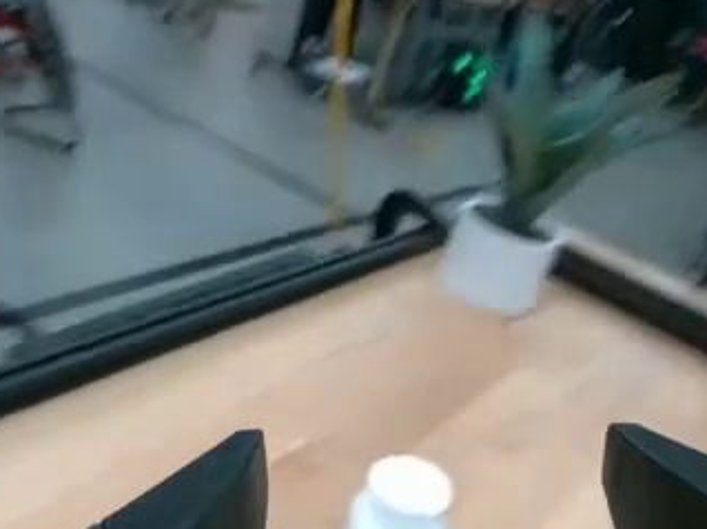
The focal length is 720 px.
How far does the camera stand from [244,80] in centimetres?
458.4

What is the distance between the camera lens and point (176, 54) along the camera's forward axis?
473.7 centimetres

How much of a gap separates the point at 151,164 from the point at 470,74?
2.877m

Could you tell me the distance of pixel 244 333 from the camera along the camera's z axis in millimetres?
529

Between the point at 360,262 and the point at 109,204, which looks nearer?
the point at 360,262

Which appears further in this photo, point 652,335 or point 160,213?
point 160,213

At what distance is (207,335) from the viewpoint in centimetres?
51.1

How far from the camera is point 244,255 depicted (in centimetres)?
256.6

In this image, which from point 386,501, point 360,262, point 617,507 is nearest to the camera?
point 617,507

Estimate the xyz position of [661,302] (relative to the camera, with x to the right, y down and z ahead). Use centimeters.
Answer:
(32.5, 4.0, 74.9)

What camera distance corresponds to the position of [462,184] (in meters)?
3.783

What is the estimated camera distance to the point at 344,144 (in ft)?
12.648

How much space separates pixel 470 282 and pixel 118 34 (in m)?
4.660

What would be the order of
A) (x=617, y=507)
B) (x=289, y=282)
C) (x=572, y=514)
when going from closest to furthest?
(x=617, y=507) → (x=572, y=514) → (x=289, y=282)

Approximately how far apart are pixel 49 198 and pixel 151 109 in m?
1.226

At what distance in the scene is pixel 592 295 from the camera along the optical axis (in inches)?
29.93

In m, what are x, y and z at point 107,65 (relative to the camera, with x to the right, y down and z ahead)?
(-1.381, -1.113, 4.153)

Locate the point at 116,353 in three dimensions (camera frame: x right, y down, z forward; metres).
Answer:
(-0.147, 0.056, 0.445)

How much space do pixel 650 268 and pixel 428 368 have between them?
431 millimetres

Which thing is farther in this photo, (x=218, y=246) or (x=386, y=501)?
(x=218, y=246)

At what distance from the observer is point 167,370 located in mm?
468

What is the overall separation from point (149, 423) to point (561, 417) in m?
0.301

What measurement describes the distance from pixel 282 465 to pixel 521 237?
1.144ft
